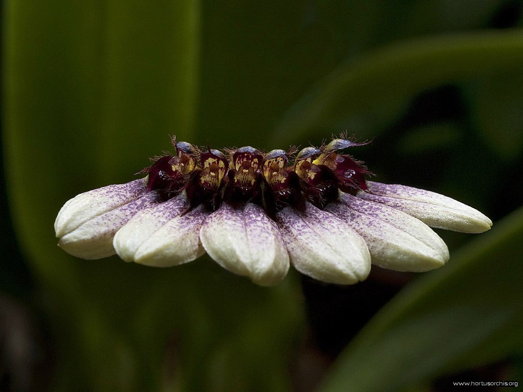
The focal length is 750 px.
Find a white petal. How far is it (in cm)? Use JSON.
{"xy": [428, 207], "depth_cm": 7.6}
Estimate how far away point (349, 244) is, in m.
0.07
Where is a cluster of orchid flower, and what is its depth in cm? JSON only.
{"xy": [264, 216], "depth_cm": 7.3}
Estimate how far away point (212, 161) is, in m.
0.08
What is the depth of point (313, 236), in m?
0.07
